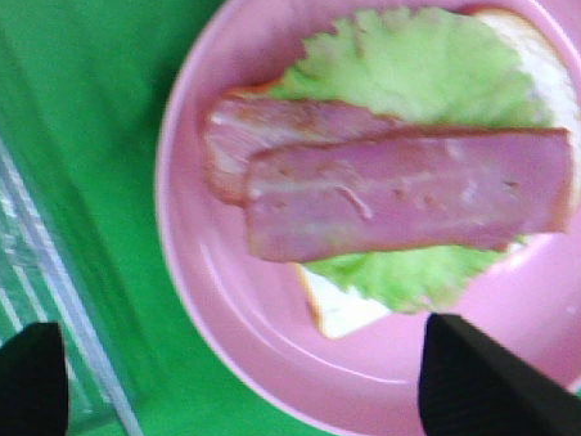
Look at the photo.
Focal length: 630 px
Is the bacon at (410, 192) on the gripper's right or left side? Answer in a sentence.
Relative to the gripper, the bacon at (410, 192) is on the right.
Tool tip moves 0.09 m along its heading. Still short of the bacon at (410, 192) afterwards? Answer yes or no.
yes
